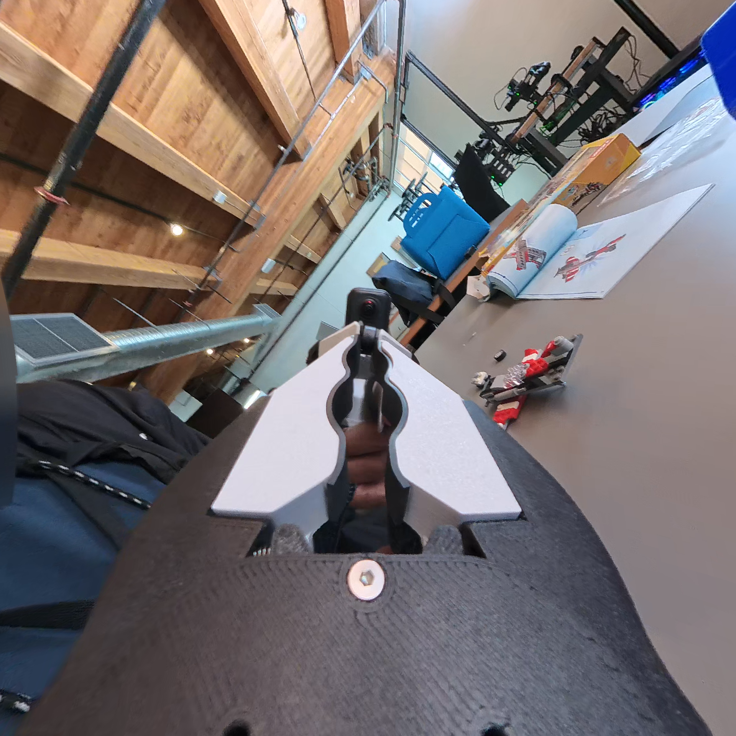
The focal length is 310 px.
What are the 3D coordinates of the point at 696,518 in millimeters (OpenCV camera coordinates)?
(139, 64, 131)

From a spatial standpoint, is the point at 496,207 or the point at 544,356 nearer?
the point at 544,356

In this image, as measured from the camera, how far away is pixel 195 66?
104.56 inches

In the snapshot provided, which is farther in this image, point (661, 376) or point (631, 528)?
point (661, 376)

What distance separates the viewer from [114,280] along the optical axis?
3089mm

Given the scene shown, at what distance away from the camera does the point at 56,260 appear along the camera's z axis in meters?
2.474

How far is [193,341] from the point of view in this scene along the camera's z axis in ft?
13.211

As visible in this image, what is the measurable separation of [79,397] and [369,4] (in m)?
5.247

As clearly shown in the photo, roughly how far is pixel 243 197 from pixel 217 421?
358.3 cm

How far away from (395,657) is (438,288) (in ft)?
4.447

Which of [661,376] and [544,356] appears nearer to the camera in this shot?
[661,376]

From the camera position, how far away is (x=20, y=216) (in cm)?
232.6

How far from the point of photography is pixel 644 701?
0.135 ft

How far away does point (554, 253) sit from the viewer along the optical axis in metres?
0.456

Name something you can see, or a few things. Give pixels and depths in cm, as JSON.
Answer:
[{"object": "table", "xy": [637, 458], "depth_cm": 16.9}]

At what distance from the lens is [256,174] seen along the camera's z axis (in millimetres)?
4374

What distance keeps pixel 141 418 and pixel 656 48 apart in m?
3.611

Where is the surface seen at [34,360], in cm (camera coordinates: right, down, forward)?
(-216.3, -4.6, 200.2)
